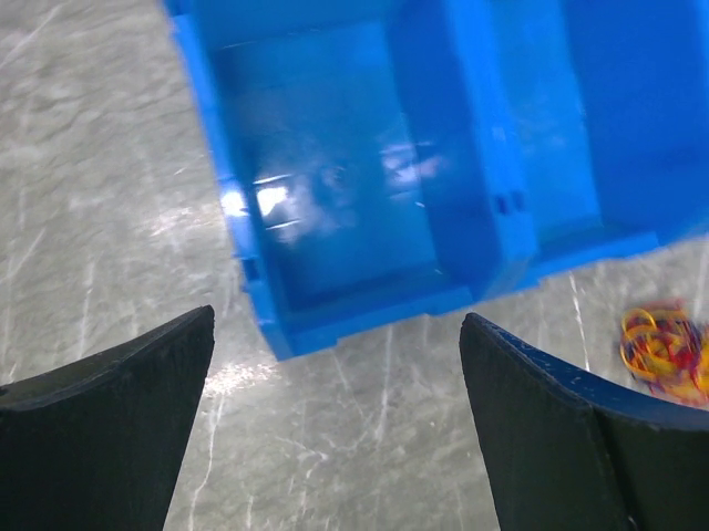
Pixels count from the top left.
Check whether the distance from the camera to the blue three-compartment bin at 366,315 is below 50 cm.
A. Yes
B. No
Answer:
A. Yes
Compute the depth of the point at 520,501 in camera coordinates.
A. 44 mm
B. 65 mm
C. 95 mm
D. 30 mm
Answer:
C. 95 mm
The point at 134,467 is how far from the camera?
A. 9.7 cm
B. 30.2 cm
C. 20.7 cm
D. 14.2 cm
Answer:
A. 9.7 cm
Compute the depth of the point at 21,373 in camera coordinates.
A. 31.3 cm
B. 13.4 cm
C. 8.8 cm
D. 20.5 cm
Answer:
A. 31.3 cm
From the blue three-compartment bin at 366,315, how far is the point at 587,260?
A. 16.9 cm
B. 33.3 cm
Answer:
A. 16.9 cm
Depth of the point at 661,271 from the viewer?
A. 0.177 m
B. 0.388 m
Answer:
B. 0.388 m
